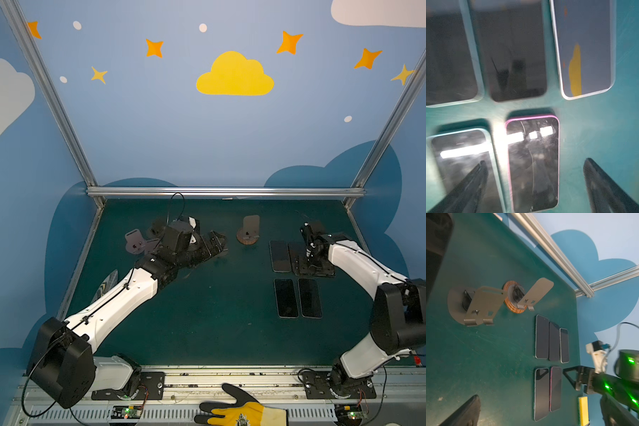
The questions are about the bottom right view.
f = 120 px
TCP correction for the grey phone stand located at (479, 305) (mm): left by 103 and up by 32
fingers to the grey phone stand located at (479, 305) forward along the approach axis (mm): 143
